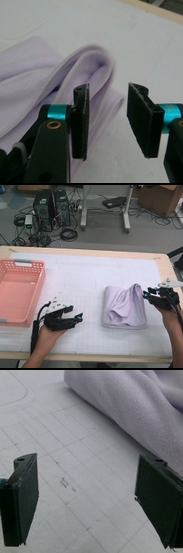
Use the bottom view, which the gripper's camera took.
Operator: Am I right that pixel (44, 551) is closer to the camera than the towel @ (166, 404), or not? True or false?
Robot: True
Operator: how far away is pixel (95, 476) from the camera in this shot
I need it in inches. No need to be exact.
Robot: 7 in
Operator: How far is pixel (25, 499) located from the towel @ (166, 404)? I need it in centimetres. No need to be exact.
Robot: 16 cm
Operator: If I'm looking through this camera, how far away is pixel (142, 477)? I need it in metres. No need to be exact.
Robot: 0.10 m
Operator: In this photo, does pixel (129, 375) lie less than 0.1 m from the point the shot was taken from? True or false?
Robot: False
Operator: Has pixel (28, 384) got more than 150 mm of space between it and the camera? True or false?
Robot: True
